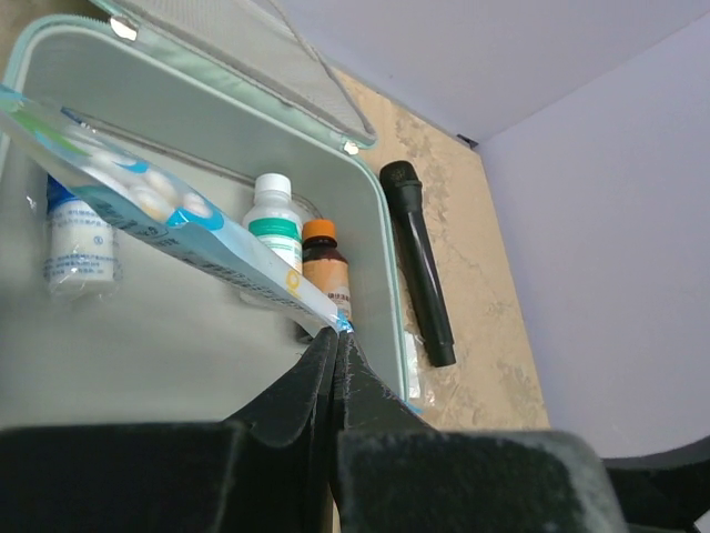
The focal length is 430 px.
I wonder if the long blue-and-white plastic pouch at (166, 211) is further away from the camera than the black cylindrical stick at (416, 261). No
